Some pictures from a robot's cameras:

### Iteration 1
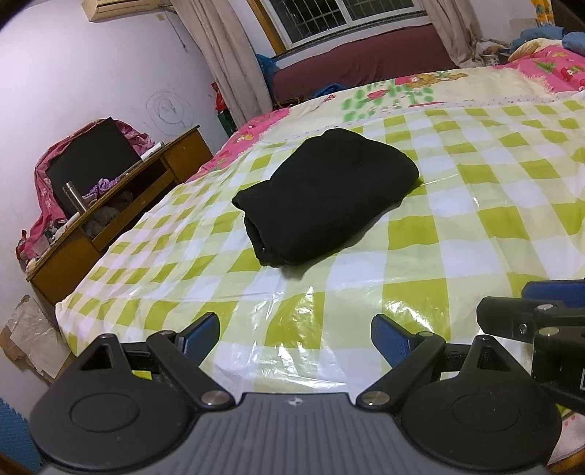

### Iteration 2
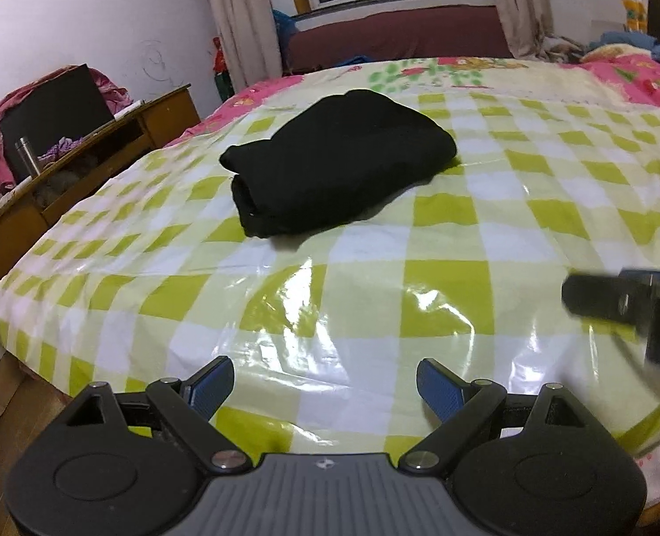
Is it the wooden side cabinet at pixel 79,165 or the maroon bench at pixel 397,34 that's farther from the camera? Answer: maroon bench
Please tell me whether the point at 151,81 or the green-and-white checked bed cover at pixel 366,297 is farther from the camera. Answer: point at 151,81
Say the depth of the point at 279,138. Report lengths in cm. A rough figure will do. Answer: 39
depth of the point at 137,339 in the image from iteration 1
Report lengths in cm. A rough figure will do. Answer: 34
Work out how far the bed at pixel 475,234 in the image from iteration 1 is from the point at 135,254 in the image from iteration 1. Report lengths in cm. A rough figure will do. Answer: 71
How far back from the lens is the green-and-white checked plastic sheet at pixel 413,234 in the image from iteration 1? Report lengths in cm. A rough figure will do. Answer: 27
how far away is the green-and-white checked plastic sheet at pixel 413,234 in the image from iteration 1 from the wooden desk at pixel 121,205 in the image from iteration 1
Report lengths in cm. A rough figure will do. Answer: 143
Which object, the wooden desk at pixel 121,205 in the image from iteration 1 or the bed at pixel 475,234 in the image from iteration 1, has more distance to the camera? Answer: wooden desk
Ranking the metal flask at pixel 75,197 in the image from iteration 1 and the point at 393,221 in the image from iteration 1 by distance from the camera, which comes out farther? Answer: metal flask at pixel 75,197 in the image from iteration 1
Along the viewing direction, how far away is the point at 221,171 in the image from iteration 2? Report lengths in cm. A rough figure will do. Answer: 49
